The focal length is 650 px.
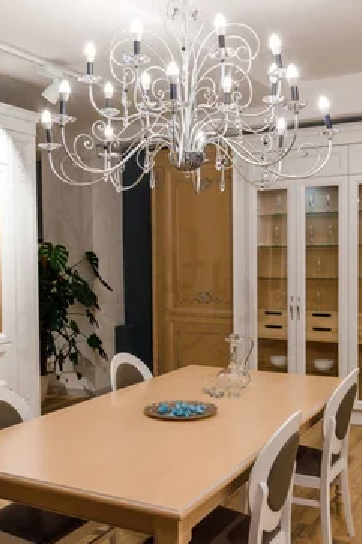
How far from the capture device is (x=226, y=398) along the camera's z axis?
9.87 ft

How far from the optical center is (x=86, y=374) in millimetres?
6427

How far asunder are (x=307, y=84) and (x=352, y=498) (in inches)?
120

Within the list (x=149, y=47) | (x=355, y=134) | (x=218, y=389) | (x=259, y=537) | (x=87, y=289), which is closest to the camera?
(x=259, y=537)

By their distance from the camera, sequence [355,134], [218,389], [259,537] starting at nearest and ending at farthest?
[259,537] < [218,389] < [355,134]

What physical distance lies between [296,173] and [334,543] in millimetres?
3062

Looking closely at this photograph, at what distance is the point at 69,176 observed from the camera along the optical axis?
6414mm

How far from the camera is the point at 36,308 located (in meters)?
4.72

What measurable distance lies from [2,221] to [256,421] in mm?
2544

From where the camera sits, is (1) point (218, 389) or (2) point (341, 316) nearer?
(1) point (218, 389)

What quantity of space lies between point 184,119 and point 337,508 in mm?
2163

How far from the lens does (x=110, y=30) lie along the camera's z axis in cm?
362

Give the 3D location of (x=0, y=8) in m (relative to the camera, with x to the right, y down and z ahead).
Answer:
(-0.89, -1.30, 3.31)

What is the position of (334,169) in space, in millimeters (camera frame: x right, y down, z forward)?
(1193, -797, 5140)

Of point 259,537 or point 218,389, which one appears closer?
point 259,537

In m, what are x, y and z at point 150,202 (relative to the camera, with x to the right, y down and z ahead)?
(-0.28, -0.65, 6.12)

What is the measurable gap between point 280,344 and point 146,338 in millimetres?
1477

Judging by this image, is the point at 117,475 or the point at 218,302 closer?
the point at 117,475

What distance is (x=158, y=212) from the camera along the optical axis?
233 inches

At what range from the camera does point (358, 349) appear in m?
5.12

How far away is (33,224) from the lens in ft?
15.3

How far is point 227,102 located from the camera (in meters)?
2.46

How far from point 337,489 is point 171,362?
2.60 meters
